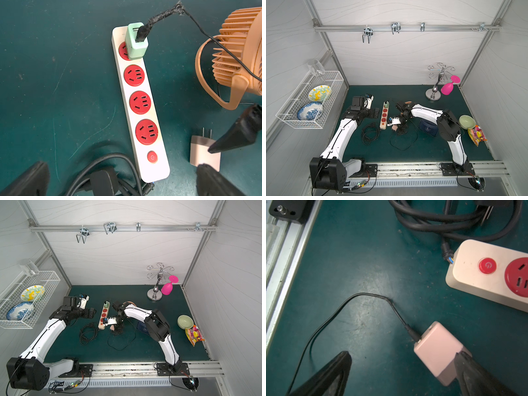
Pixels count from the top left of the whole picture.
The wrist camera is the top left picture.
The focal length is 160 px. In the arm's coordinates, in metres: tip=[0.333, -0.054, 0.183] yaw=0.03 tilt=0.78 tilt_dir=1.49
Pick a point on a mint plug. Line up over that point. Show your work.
Mint plug: pixel (136, 42)
Where the gripper would land: (112, 149)
Gap right in the picture ≈ 0.030 m
Gap up in the picture ≈ 0.143 m
Picture right, in the arm's axes = (cos(yaw), sin(yaw)) = (cos(0.03), sin(0.03)) = (1.000, 0.030)
Picture up, in the arm's axes = (-sin(yaw), cos(yaw)) = (-0.030, 1.000)
Move = gap right × picture right + gap up × picture up = 0.030 × (1.000, 0.030) + 0.143 × (-0.030, 1.000) = (0.026, 0.144) m
Target = tip + move = (0.333, -0.054) + (0.026, 0.144) = (0.359, 0.090) m
Distance to move = √(0.026² + 0.144²) = 0.146 m
Lined up already (within 0.02 m)? 0.146 ≥ 0.02, so no
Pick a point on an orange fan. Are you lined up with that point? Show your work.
Orange fan: pixel (251, 51)
Where the gripper would land: (112, 149)
Gap right in the picture ≈ 0.180 m
Gap up in the picture ≈ 0.120 m
Picture right, in the arm's axes = (cos(yaw), sin(yaw)) = (cos(0.03), sin(0.03)) = (1.000, 0.030)
Picture up, in the arm's axes = (-sin(yaw), cos(yaw)) = (-0.030, 1.000)
Move = gap right × picture right + gap up × picture up = 0.180 × (1.000, 0.030) + 0.120 × (-0.030, 1.000) = (0.176, 0.125) m
Target = tip + move = (0.333, -0.054) + (0.176, 0.125) = (0.509, 0.071) m
Distance to move = √(0.176² + 0.125²) = 0.216 m
Lined up (within 0.02 m)? 0.216 ≥ 0.02, so no
